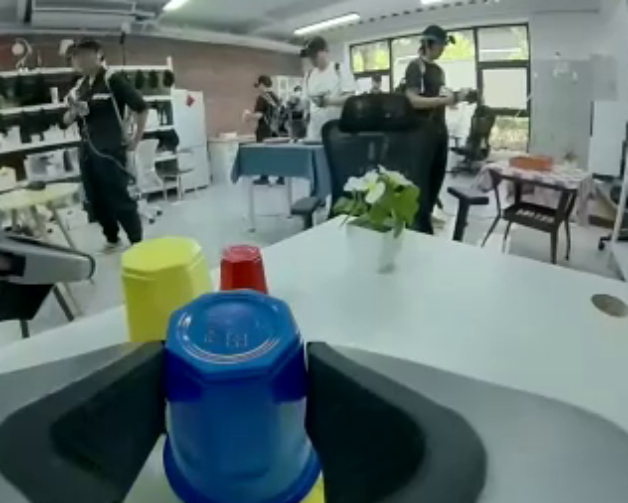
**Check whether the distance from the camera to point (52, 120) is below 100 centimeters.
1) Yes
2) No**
2)

